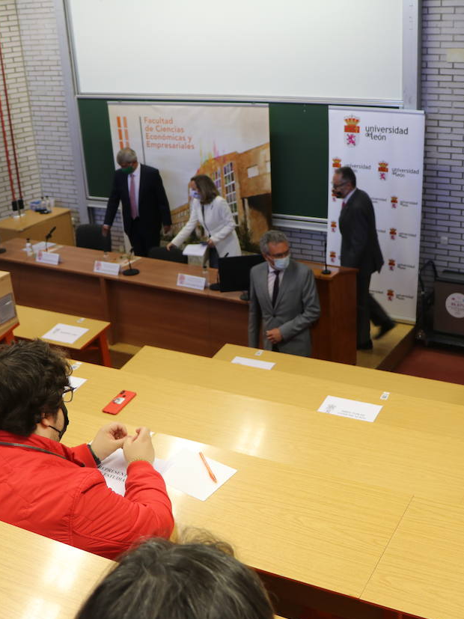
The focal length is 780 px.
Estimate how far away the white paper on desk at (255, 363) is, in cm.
529.3
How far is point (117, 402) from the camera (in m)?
3.863
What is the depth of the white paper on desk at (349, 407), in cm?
433.2
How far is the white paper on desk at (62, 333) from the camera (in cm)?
602.3
